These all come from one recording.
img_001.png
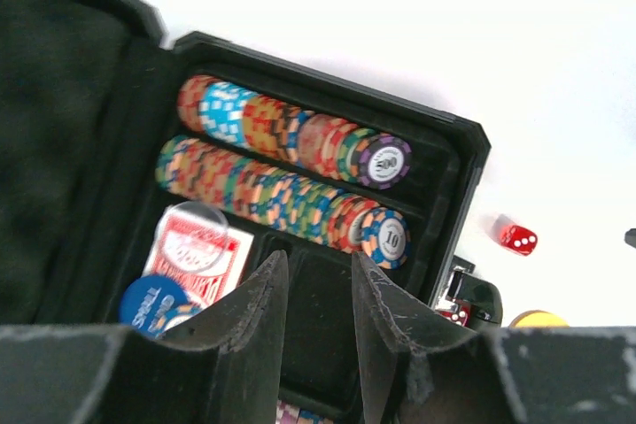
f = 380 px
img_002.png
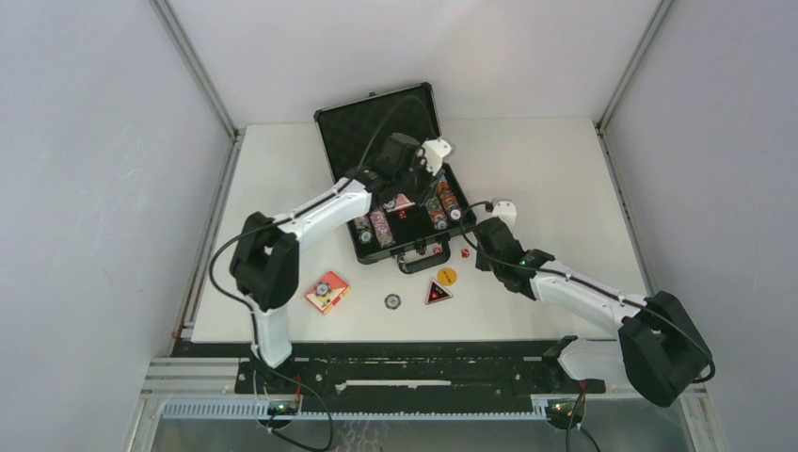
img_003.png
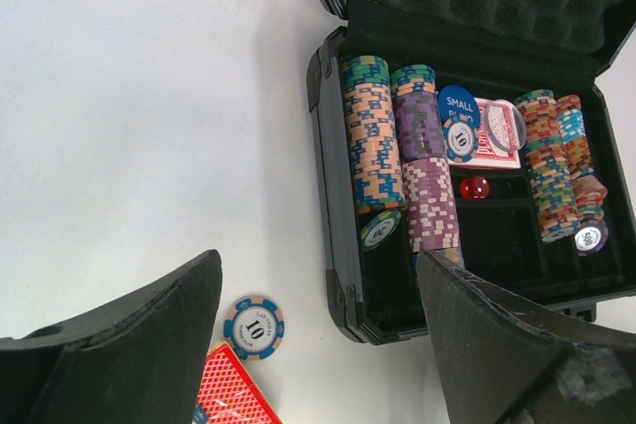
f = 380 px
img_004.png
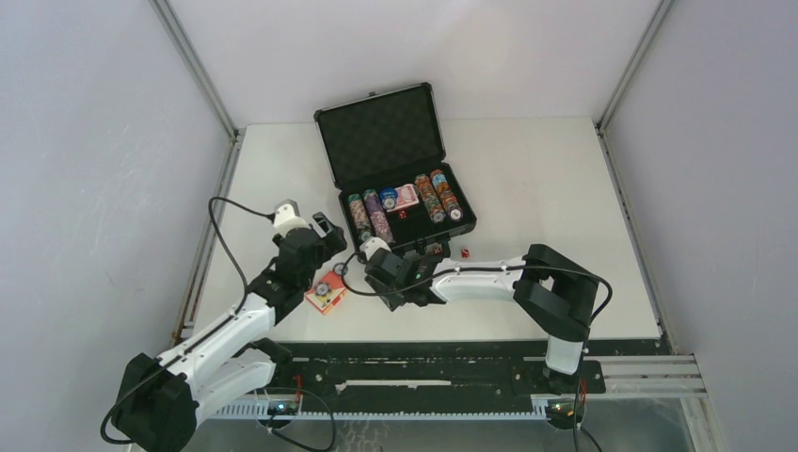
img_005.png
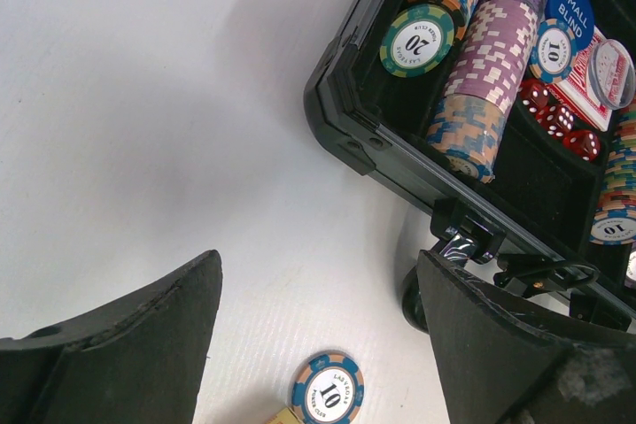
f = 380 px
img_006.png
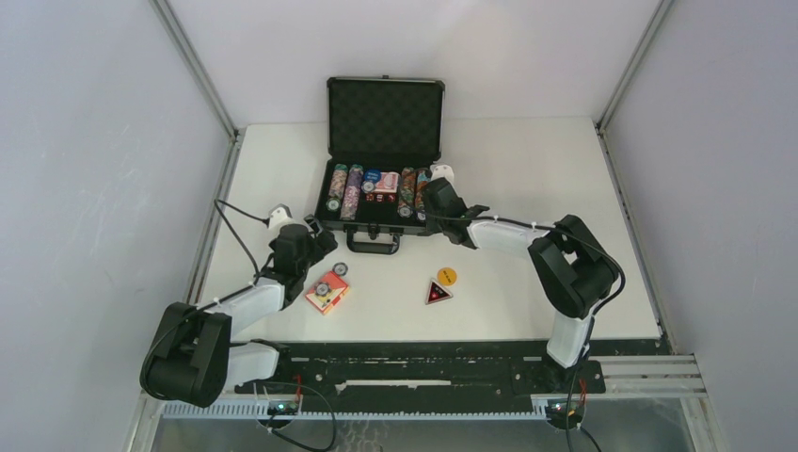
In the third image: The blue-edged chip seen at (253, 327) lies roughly 4.7 inches from the fingertips.
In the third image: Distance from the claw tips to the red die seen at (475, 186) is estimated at 8.7 inches.
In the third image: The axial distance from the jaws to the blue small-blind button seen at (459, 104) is 7.8 inches.
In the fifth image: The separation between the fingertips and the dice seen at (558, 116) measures 8.2 inches.
